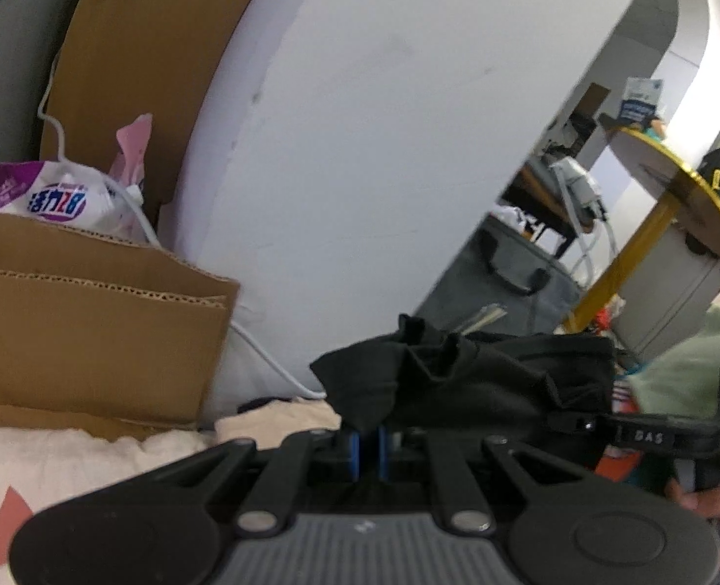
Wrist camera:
Q: Judging from the image, how far is the point at (x=368, y=98) from the point at (x=496, y=301)? In millimeters, please. No need to be exact.
A: 491
Q: Compare the point at (x=368, y=98) with the point at (x=496, y=301): which one is closer to the camera?
A: point at (x=368, y=98)
Q: Depth to the point at (x=186, y=79), please. In millimeters, please. No need to be exact.
A: 405
Q: Estimate how far from the lens the point at (x=442, y=39) is. In millimeters, please. No need to be exact.
A: 198
